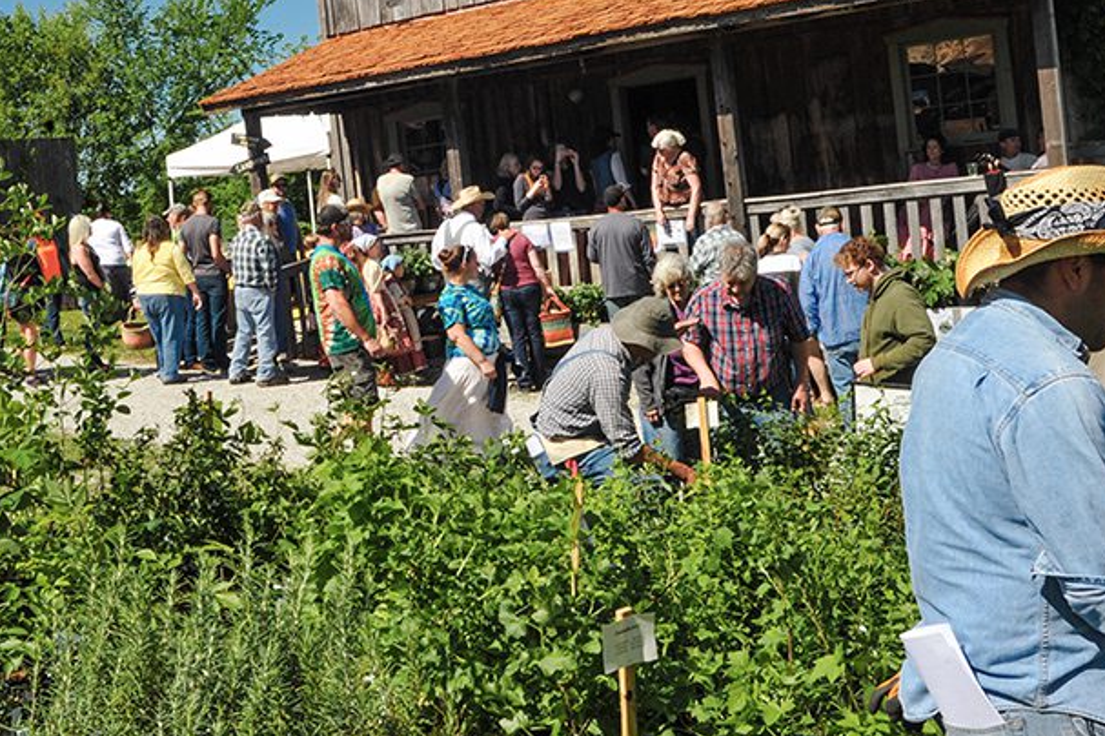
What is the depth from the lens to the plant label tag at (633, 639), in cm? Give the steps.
Edges: (631, 612), (631, 668)
True size across the line of sight: about 12.2 cm
Apparent size = 668 - 612 = 56 px
Focal length: about 1530 px
Depth = focal length * true size / apparent size = 1530 * 12.2 / 56 = 333.3 cm
